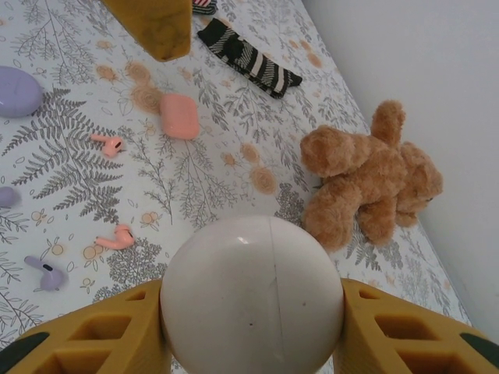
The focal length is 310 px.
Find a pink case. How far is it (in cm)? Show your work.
Location: (179, 111)
Edges: (161, 116), (197, 116)
Span in the image = 197 - 161 = 36 px
Physical span ~ 4.3 cm
Depth = focal length * physical span / span in the image = 310 * 4.3 / 36 = 37.0 cm
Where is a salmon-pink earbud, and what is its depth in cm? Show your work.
Location: (123, 237)
Edges: (105, 246), (130, 231)
Span in the image = sqrt((130 - 105)**2 + (246 - 231)**2) = 29 px
Physical span ~ 2.5 cm
Depth = focal length * physical span / span in the image = 310 * 2.5 / 29 = 26.7 cm
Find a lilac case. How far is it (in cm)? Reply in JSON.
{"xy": [19, 89], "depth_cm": 27.7}
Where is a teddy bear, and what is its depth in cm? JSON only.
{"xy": [376, 177], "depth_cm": 42.9}
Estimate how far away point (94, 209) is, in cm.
28.2
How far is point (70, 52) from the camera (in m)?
0.34
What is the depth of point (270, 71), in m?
0.51
